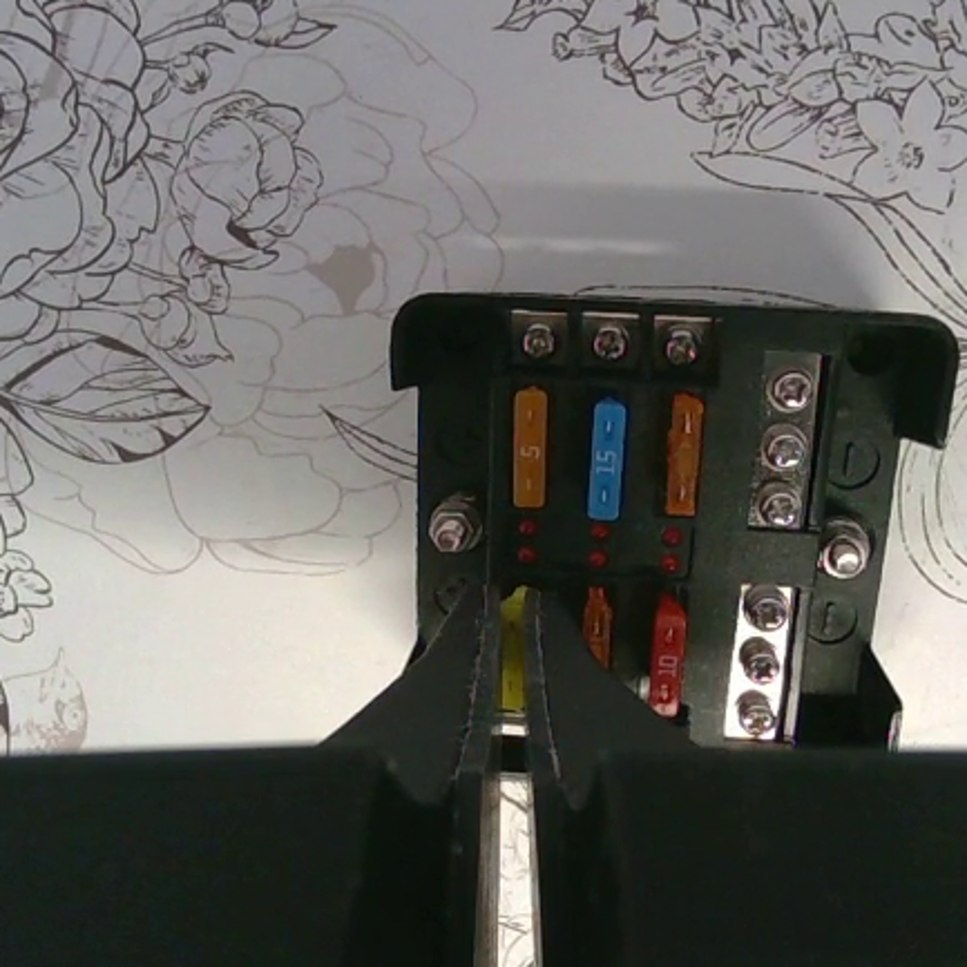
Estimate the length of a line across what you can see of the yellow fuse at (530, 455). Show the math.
Real size ≈ 2.1 cm
Opposite edges: (530, 389), (530, 508)
Size in the image = 508 − 389 = 119 px
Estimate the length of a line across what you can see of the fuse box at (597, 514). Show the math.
Real size ≈ 8.4 cm
Opposite edges: (418, 502), (886, 535)
Size in the image = √((886 − 418)² + (535 − 502)²) = 469 px
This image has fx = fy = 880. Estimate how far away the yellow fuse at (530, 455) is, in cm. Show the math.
Depth = focal length × real size ÷ size in the image = 880 × 2.1 ÷ 119 = 15.5 cm
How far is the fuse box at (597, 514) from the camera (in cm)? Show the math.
Depth = focal length × real size ÷ size in the image = 880 × 8.4 ÷ 469 = 15.8 cm
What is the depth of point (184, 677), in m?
0.196
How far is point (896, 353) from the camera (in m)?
0.145
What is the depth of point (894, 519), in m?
0.173
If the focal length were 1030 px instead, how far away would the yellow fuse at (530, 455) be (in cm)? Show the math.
Depth = focal length × real size ÷ size in the image = 1030 × 2.1 ÷ 119 = 18.2 cm
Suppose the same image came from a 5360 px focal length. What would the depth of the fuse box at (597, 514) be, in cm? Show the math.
Depth = focal length × real size ÷ size in the image = 5360 × 8.4 ÷ 469 = 96.0 cm
